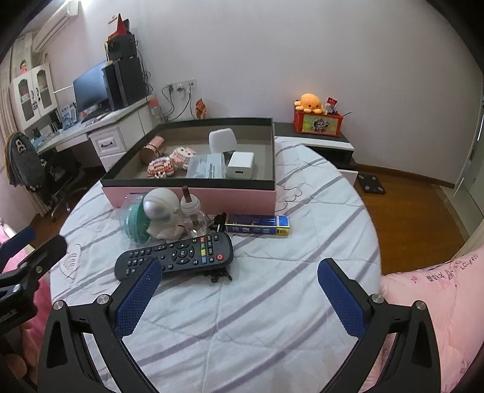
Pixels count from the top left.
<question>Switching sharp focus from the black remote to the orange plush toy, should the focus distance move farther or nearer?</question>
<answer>farther</answer>
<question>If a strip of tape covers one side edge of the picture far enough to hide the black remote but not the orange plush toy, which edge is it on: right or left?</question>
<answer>left</answer>
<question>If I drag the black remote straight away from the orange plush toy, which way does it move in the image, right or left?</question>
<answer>left</answer>
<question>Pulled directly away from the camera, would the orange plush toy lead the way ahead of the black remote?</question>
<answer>yes</answer>
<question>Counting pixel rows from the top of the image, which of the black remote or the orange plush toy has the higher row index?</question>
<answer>the black remote</answer>
